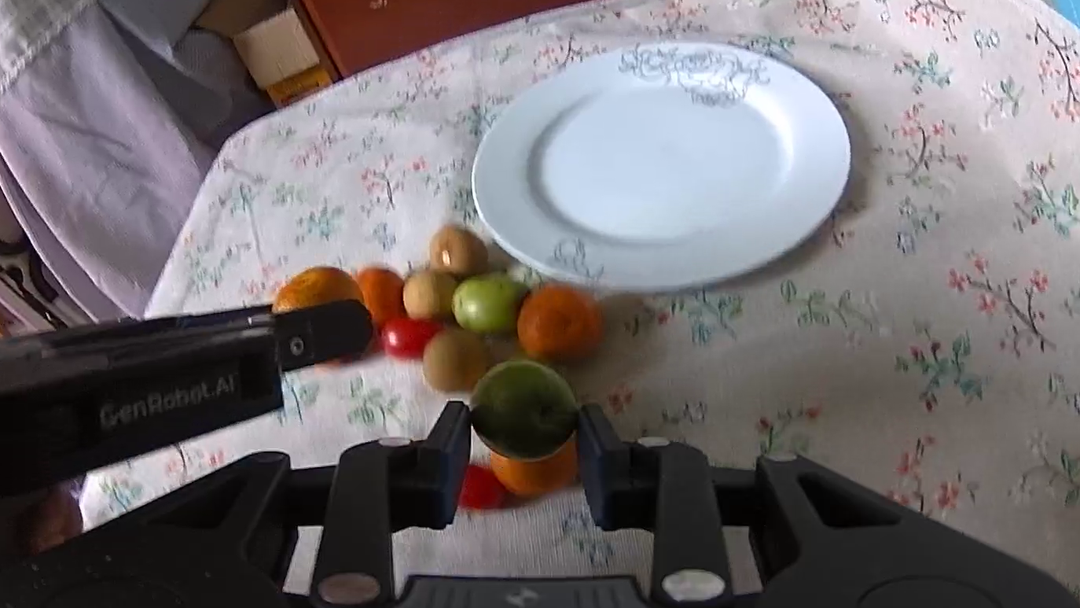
need distance the green fruit at (526,408) to the tomato at (403,337)
I need it in centimeters. No need to be exact.
~13 centimetres

How wide is the orange at (560,319) where the fingers would close on it? I need it in centimeters. No need to be exact.
~3 centimetres

Find the distance between the orange at (560,319) and the white plate at (652,167). I need it in centimeters. No need to be exact.
~12 centimetres

Farther one, the green fruit at (526,408) or the orange at (560,319)?
the orange

